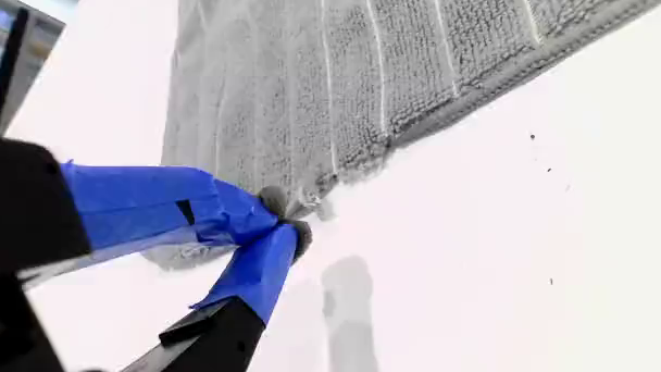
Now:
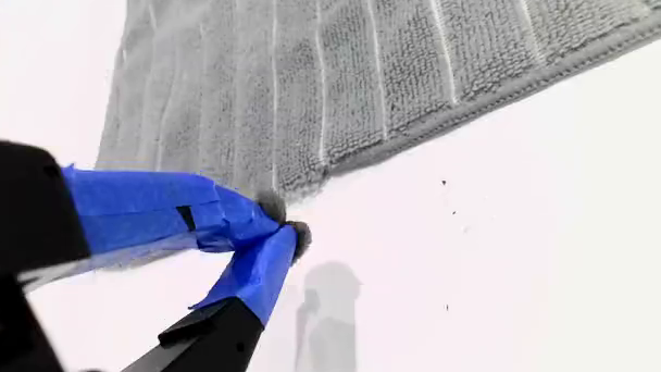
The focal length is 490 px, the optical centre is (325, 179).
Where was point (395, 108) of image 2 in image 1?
[464, 60]
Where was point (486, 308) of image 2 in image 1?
[603, 279]
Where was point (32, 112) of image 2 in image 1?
[99, 128]
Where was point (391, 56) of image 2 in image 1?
[455, 4]
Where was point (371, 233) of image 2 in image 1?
[448, 205]
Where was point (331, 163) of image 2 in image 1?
[394, 133]
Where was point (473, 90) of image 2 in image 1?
[560, 24]
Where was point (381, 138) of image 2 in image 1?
[450, 96]
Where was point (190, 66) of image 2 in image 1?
[241, 58]
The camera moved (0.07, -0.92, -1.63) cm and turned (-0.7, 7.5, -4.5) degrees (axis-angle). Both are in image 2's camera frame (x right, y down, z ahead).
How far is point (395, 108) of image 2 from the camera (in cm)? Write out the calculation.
Match in image 1: (464, 60)
Lens distortion: small
Corrected for the turn = (464, 60) rotated by (0.7, -7.5, 4.5) degrees = (406, 66)
Shift in y = 66 - 108 = -42 px
Pixels from centre = 66 - 179 = -113 px
Depth = (focal length · move down - pixels from centre · move ahead) / shift = (490 · (-0.92) - (-113) · (-1.63)) / (-42) = (-450.8 - 184.19) / (-42) = -634.99 / (-42) = 15.1 cm
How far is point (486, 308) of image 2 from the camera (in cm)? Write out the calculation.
Match in image 1: (603, 279)
Lens distortion: small
Corrected for the turn = (603, 279) rotated by (0.7, -7.5, 4.5) degrees = (515, 285)
Shift in x = 515 - 486 = 29 px
Pixels from centre = 515 - 325 = 190 px
Depth = (focal length · move right - pixels from centre · move ahead) / shift = (490 · 0.07 - 190 · (-1.63)) / 29 = (34.3 - (-309.7)) / 29 = 344 / 29 = 11.9 cm
